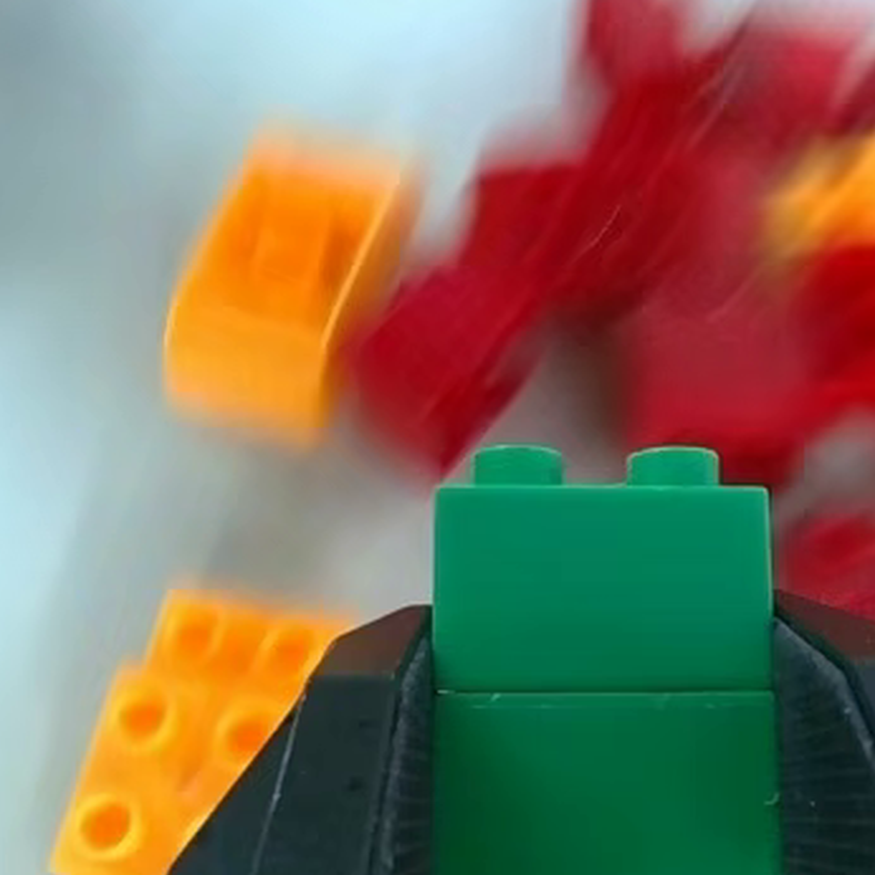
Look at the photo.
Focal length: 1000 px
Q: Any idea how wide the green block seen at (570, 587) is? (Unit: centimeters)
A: 1.9
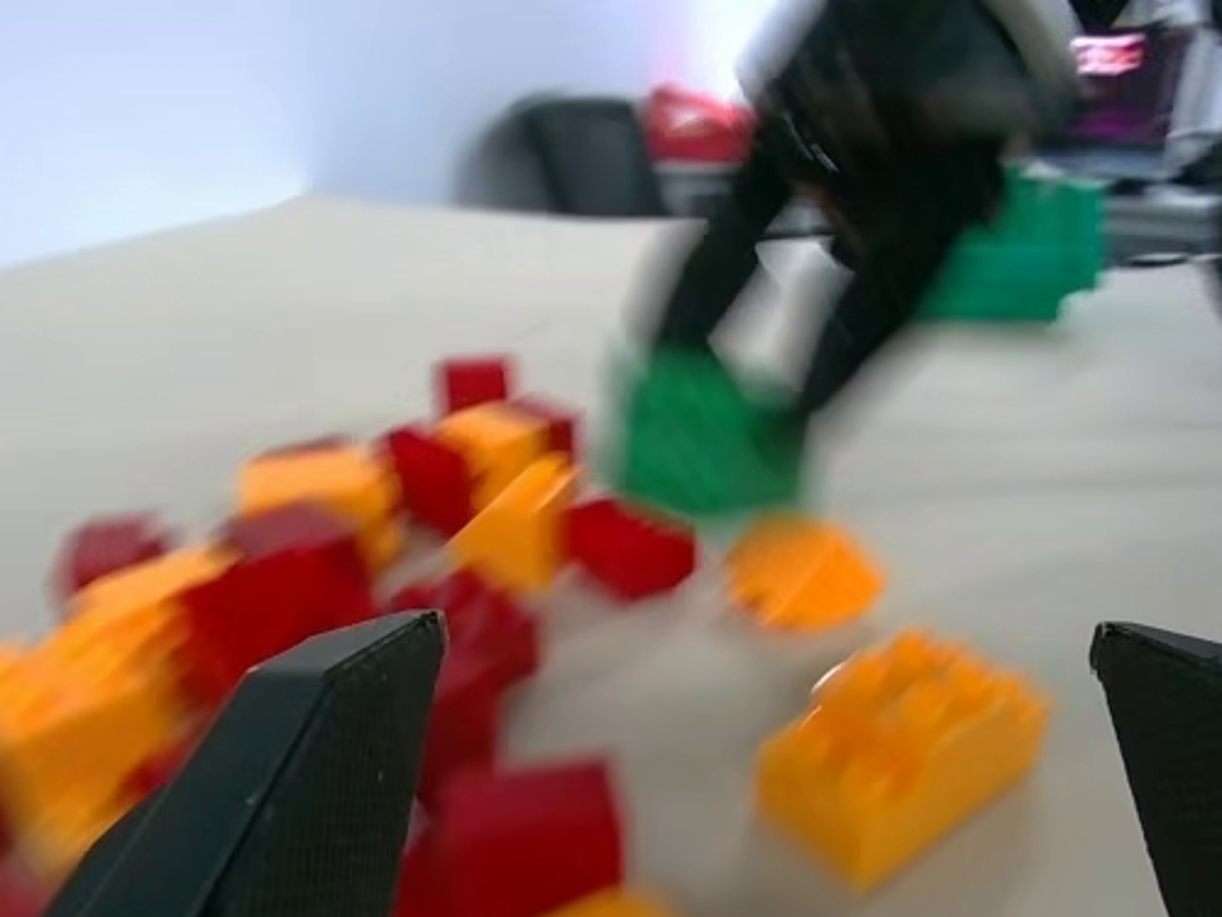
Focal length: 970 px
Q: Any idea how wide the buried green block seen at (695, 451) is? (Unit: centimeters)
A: 4.2
